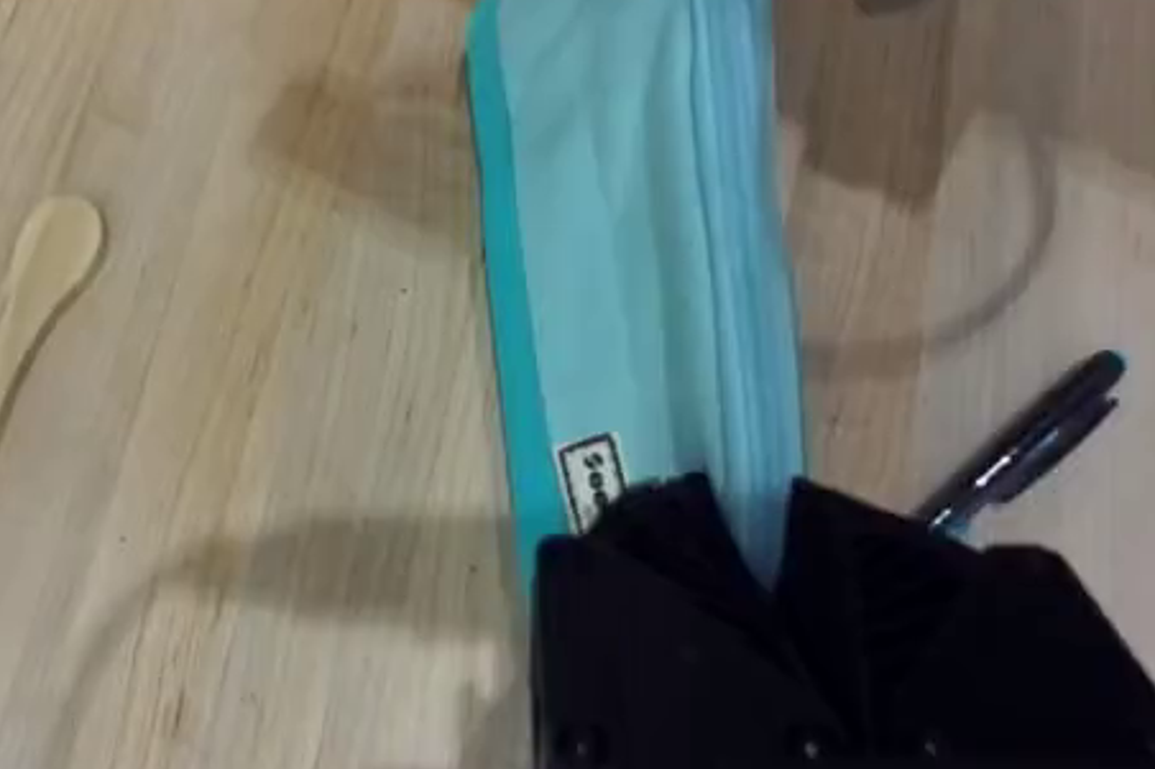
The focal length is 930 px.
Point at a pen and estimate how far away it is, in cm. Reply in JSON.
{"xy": [1028, 438], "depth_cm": 26.9}
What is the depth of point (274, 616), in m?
0.266
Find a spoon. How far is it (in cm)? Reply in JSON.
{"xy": [1, 351], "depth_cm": 28.0}
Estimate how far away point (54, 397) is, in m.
0.280
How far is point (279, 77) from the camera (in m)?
0.303
